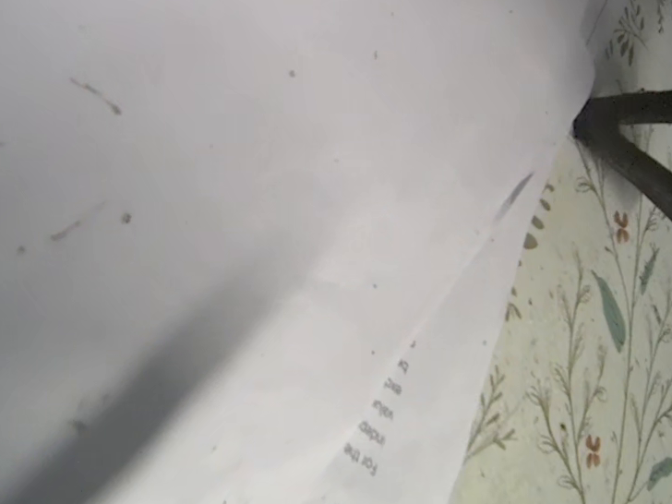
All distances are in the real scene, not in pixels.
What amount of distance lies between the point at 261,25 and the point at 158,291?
0.206 ft

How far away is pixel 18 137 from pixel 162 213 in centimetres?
3.0

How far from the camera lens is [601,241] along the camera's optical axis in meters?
0.256

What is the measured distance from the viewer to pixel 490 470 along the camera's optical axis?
193 mm

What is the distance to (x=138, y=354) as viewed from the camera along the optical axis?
0.382 ft

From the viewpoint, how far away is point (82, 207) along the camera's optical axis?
110mm

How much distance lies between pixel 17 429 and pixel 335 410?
72 mm

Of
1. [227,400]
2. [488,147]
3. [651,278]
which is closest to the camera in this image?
[227,400]

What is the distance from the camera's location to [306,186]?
0.148 metres

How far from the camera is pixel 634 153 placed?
0.242 meters

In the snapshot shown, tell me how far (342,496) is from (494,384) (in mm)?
69

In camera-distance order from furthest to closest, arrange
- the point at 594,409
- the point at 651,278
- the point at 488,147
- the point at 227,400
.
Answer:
the point at 651,278 → the point at 594,409 → the point at 488,147 → the point at 227,400

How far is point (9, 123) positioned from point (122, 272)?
3.2cm

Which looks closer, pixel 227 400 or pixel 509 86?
pixel 227 400

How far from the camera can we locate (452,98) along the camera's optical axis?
0.192 m

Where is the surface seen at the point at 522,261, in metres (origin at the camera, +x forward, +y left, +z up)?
(0.214, -0.061, -0.003)

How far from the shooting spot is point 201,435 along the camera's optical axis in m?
0.125

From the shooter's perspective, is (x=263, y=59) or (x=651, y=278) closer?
(x=263, y=59)

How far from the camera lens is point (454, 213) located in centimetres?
18.8

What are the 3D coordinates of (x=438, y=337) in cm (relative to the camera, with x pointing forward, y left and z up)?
(17.9, -2.8, -2.2)

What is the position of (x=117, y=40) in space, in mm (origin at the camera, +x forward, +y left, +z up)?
(116, 43, 39)

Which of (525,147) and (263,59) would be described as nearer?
(263,59)

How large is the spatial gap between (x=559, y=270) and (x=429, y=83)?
88 millimetres
